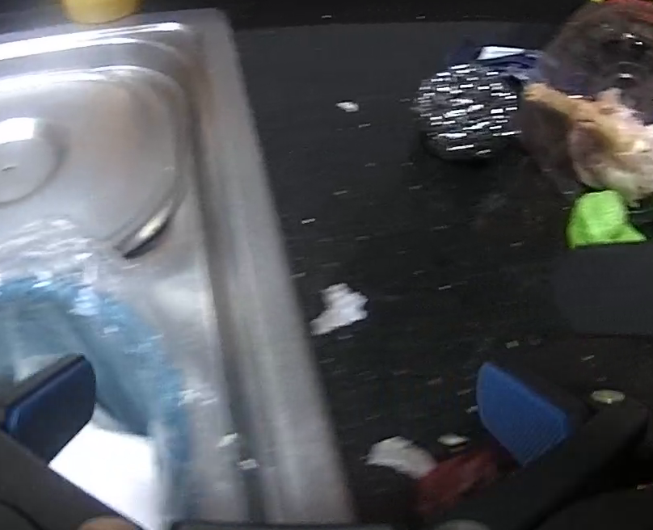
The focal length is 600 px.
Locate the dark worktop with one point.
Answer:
(440, 60)

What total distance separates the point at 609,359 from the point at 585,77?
0.136 metres

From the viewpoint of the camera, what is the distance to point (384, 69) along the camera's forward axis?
14.41 inches

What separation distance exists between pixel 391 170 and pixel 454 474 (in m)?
0.163

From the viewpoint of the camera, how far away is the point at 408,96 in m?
0.349

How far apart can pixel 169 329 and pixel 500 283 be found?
0.483ft

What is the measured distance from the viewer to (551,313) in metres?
0.254

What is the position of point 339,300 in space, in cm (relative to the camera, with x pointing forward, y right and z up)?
(25.1, 0.6, -1.5)

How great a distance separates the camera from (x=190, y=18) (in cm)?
37.9

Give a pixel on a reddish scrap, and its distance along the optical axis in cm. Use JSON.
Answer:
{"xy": [456, 477], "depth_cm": 19.7}

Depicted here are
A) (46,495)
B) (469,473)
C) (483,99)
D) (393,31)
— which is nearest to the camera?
(46,495)

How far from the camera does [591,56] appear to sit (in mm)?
263

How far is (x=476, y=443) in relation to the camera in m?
0.214

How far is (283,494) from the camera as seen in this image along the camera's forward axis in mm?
196

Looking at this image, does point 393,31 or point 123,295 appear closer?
point 123,295

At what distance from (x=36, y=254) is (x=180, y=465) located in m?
0.113

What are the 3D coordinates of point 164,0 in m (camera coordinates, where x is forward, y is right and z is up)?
(0.403, -0.119, 0.195)

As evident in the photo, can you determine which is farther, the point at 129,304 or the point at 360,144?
the point at 360,144

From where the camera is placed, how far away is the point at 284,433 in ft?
0.686
